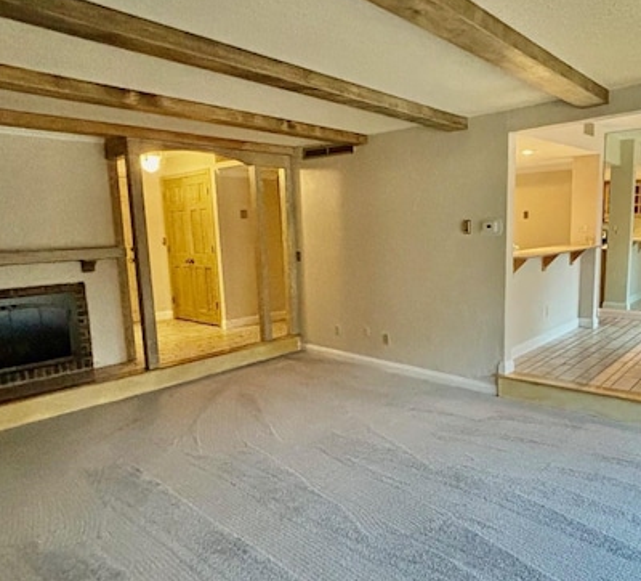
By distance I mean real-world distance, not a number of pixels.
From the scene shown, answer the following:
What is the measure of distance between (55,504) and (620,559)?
2946 mm

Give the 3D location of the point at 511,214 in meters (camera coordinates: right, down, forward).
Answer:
(1.71, -0.68, 4.55)

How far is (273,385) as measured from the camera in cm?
490

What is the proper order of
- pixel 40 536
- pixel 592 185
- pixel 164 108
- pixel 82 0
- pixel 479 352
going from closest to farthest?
pixel 82 0, pixel 40 536, pixel 164 108, pixel 479 352, pixel 592 185

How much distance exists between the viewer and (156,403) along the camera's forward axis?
440 cm

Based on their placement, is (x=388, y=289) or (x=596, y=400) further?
(x=388, y=289)

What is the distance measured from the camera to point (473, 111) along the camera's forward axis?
4430 millimetres

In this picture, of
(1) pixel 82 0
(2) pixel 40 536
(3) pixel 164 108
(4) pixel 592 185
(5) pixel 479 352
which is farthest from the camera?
(4) pixel 592 185

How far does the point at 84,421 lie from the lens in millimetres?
3968

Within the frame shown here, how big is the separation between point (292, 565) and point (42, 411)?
2901 mm

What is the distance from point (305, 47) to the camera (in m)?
2.64

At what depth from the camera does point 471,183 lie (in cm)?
468

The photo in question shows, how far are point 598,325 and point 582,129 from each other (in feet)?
9.13

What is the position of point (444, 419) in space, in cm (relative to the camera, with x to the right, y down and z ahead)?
(99, 105, 399)

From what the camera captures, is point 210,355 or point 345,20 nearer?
point 345,20

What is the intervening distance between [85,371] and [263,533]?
303 centimetres

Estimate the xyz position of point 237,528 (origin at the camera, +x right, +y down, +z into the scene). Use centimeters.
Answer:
(-44, 126, 249)

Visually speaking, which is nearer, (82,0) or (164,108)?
(82,0)

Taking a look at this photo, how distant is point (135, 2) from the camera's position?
2038 millimetres

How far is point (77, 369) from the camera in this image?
15.2 ft

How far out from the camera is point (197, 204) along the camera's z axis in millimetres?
7279

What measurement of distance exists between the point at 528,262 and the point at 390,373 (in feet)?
6.08

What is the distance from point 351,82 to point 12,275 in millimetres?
3379
